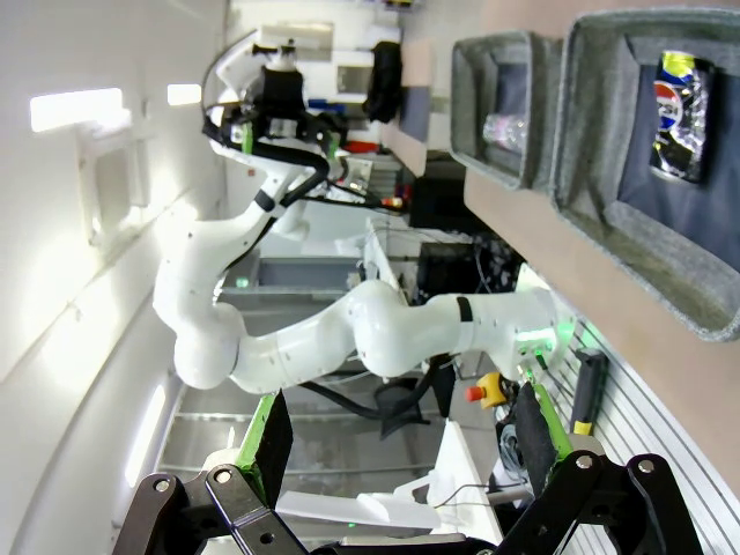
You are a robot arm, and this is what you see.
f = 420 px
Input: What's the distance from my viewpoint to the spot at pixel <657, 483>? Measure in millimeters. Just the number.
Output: 84
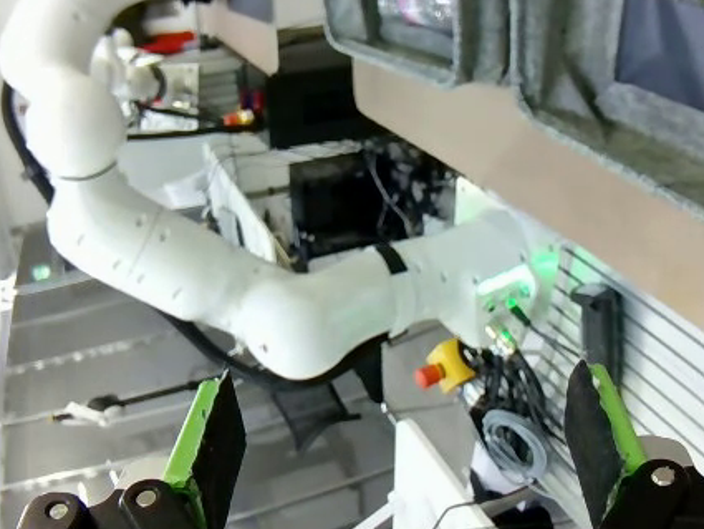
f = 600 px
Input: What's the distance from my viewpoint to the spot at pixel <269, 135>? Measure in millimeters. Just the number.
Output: 1797
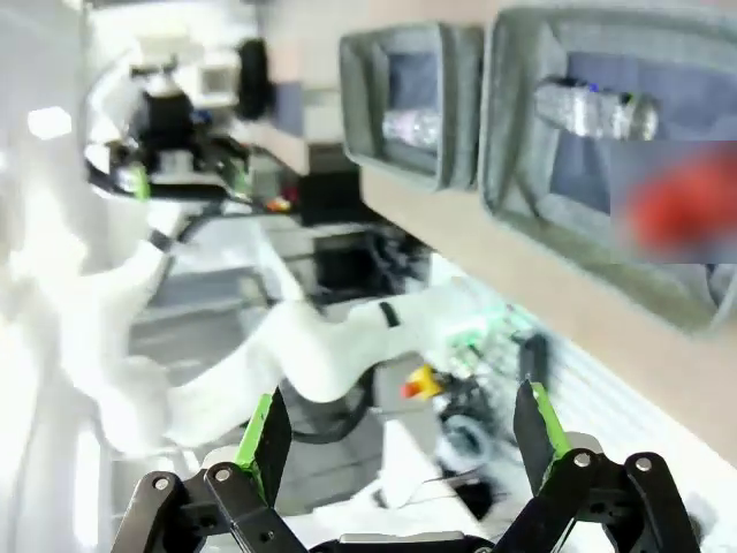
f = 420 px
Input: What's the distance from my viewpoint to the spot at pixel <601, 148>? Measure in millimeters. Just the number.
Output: 345
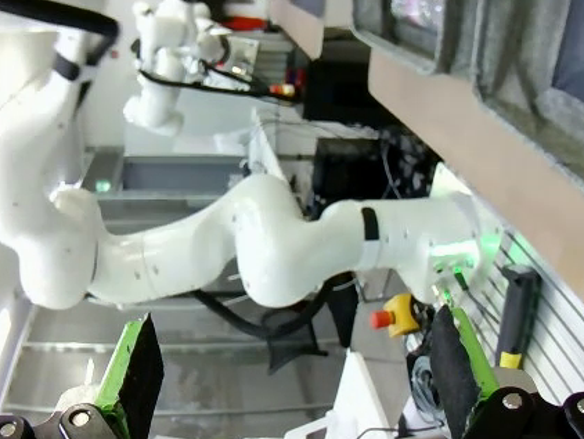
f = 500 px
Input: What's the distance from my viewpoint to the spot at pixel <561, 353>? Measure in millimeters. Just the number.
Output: 601
